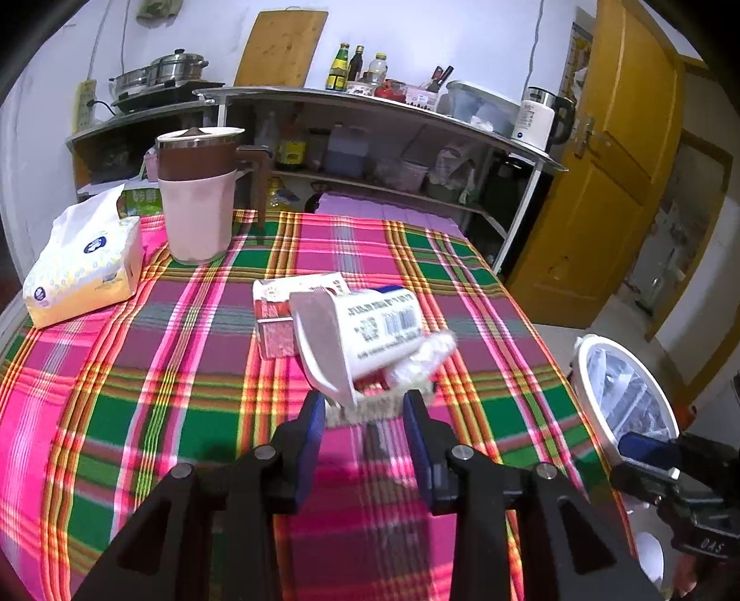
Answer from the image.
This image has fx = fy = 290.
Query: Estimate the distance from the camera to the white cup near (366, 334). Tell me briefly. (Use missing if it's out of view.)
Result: Depth: 5.6 in.
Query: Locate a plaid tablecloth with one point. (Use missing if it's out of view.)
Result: (138, 394)
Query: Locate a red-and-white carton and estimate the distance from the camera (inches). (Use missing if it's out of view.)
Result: (282, 320), 7.0 in
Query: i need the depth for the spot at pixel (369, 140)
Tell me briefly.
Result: 38.5 in.
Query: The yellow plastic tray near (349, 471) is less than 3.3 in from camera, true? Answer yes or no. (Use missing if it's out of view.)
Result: missing
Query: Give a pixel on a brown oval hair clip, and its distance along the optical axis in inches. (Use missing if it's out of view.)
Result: missing
